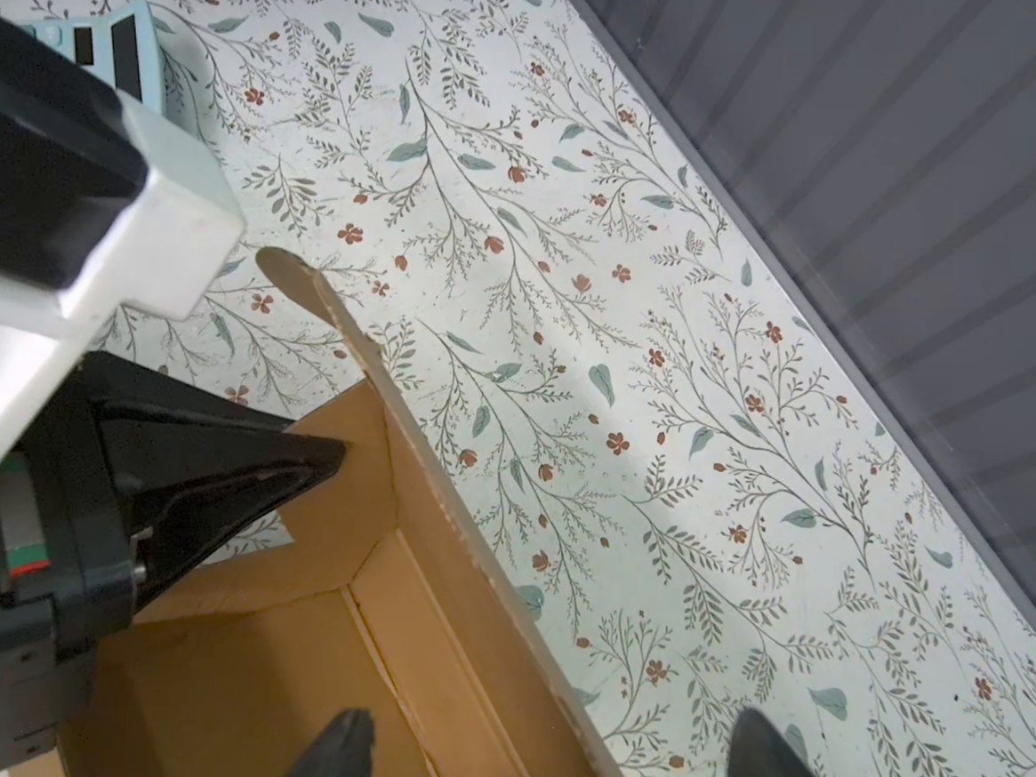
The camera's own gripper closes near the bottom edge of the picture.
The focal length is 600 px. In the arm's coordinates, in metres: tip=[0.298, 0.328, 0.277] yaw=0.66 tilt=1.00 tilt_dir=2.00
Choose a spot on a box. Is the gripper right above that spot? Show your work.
Box: at (373, 616)
Where the gripper would land: (390, 751)
Gap right in the image ≈ -0.020 m
Gap up in the image ≈ 0.057 m
Image right, in the arm's axes = (cos(yaw), sin(yaw)) = (cos(0.66), sin(0.66)) = (0.790, 0.613)
Image up, in the arm's axes = (-sin(yaw), cos(yaw)) = (-0.613, 0.790)
Move = gap right × image right + gap up × image up = -0.020 × (0.790, 0.613) + 0.057 × (-0.613, 0.790) = (-0.051, 0.033) m
Target = tip + move = (0.298, 0.328) + (-0.051, 0.033) = (0.247, 0.361) m
Distance to move = √((-0.051)² + 0.033²) = 0.061 m
Lined up (within 0.02 m)? 0.061 ≥ 0.02, so no
